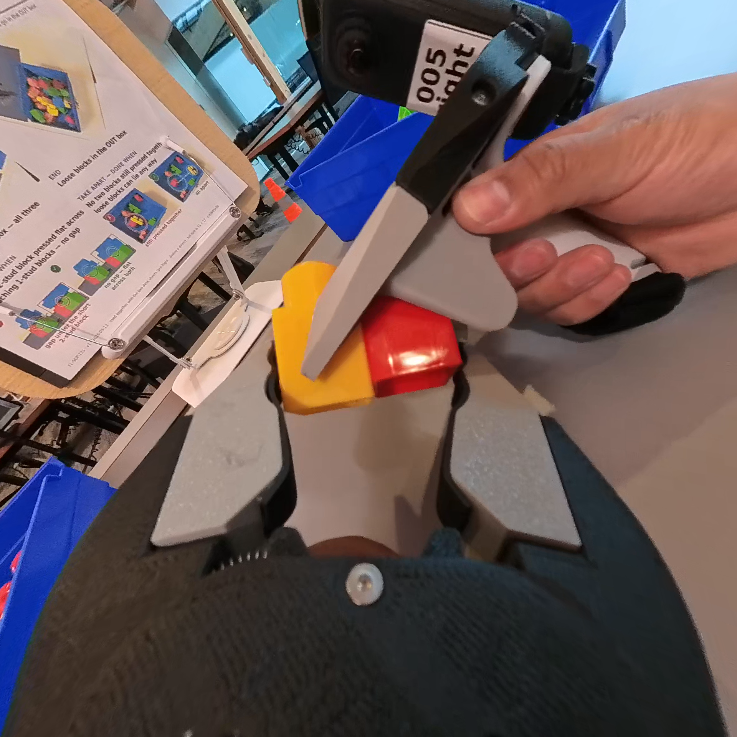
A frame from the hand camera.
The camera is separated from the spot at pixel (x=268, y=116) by 4.031m.
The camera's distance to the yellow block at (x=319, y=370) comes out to 0.100m.
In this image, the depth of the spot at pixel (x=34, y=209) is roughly 0.272m.
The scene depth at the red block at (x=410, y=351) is 0.107m.
